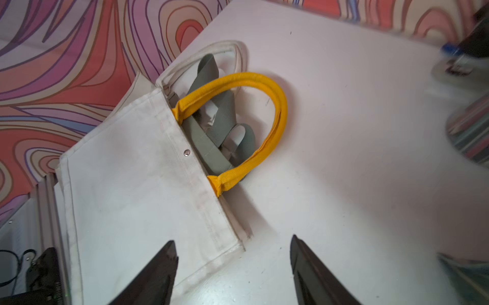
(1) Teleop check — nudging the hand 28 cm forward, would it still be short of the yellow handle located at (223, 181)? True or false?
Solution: false
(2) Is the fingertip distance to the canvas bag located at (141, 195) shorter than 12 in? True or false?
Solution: true
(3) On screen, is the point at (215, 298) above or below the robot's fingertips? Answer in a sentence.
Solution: In the camera image, the point at (215, 298) is below the robot's fingertips.
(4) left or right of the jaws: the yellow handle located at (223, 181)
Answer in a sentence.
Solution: With respect to the fingers, the yellow handle located at (223, 181) is located on the left.
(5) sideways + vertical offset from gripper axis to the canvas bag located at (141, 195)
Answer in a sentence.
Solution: Aligning the claw with the canvas bag located at (141, 195) in the end effector's frame takes 15.4 cm to the left and 9.2 cm down.
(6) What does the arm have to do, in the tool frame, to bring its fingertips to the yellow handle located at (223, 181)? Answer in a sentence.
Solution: Measured from the fingertips in the gripper's frame, the yellow handle located at (223, 181) lies 2.1 cm to the left, 5.5 cm down and 13.7 cm forward.
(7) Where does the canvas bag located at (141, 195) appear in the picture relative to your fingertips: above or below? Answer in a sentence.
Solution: In the picture, the canvas bag located at (141, 195) is above the fingertips.
